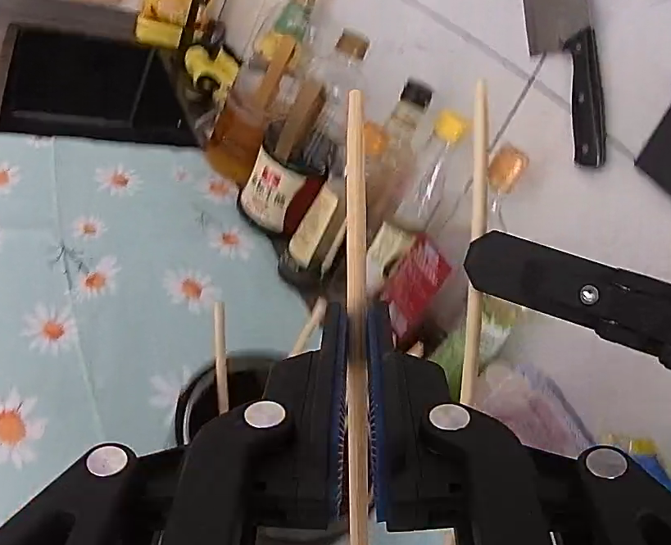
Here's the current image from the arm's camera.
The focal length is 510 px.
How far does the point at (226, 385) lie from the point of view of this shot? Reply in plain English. Its depth is about 251 mm.
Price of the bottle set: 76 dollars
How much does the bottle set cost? 76 dollars
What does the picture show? A black gripper holds a wooden stick above a cluttered kitchen area with bottles, a knife and a light blue daisy-patterned cloth.
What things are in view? Gripper, wooden sticks, bottles, knife, floral cloth, dark round container
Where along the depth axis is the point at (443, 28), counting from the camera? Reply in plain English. Depth: 521 mm.
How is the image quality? The picture is somewhat soft and blurry, but bright enough to make out the objects.
